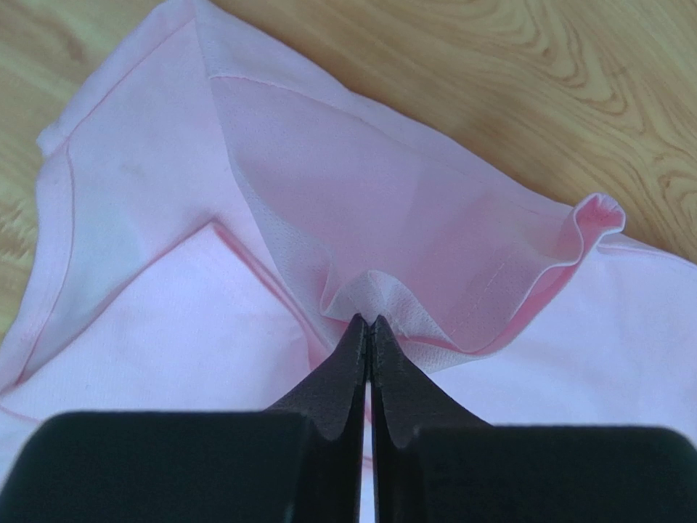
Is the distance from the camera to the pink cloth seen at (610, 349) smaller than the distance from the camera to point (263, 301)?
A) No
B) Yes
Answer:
A) No
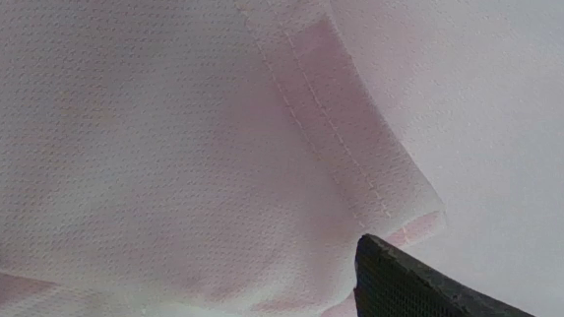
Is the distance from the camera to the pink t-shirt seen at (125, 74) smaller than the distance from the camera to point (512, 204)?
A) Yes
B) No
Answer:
A) Yes
